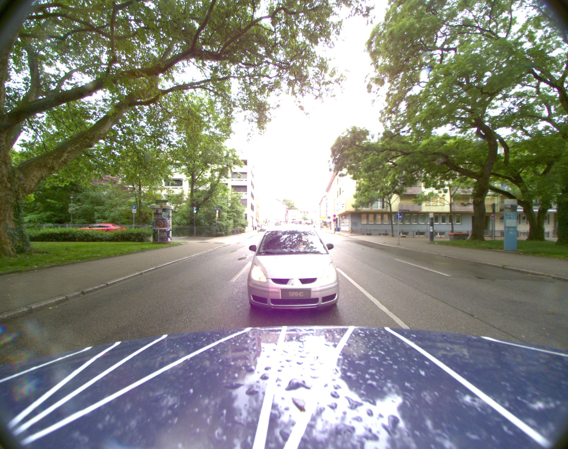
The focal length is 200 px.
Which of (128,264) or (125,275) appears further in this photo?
(128,264)

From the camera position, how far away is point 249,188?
46242 mm

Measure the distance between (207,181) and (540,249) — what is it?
3274cm

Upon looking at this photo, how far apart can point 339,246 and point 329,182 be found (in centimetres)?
5424

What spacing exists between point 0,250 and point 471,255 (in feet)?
65.5

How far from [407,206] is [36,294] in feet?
128

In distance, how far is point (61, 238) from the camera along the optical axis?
15.7 m

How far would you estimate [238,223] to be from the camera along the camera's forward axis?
3240cm

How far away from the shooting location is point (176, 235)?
77.6ft

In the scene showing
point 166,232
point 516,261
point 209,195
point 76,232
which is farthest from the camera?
point 209,195

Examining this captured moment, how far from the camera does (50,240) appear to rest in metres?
16.1

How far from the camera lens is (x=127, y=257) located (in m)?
9.74

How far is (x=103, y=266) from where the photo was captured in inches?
301

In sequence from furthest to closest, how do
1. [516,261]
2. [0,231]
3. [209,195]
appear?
1. [209,195]
2. [516,261]
3. [0,231]

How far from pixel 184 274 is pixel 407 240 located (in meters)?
22.2

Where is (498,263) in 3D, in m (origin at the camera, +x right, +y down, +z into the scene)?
(9.18, 1.57, 8.59)

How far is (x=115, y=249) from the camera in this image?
10892 millimetres

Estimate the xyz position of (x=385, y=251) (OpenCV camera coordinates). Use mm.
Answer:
(6351, 1575, 12595)

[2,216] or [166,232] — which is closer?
[2,216]

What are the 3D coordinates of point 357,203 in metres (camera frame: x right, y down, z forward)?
(10.79, -3.42, 29.58)

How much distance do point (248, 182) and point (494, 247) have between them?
4180 centimetres

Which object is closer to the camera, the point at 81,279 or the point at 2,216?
the point at 81,279

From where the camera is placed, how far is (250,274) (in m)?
3.71
